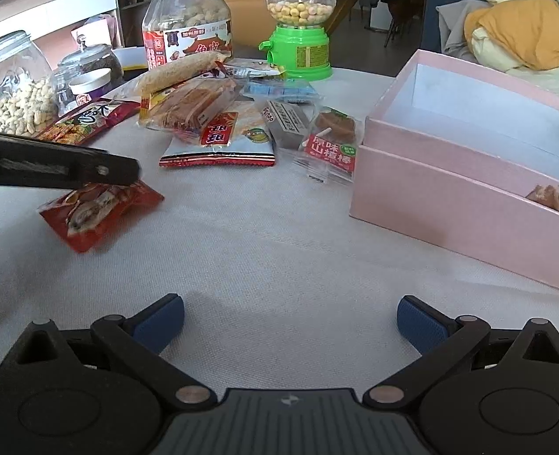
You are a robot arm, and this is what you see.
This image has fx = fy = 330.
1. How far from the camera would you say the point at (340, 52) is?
It's 2329 millimetres away.
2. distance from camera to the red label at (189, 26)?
324 millimetres from the camera.
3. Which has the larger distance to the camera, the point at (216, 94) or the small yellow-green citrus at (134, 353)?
I can't tell, because I don't see any small yellow-green citrus.
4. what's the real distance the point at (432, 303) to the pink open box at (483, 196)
My estimate is 61 millimetres.
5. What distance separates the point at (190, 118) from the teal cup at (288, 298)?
I don't see the teal cup anywhere in the frame.
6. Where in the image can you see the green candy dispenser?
(301, 24)
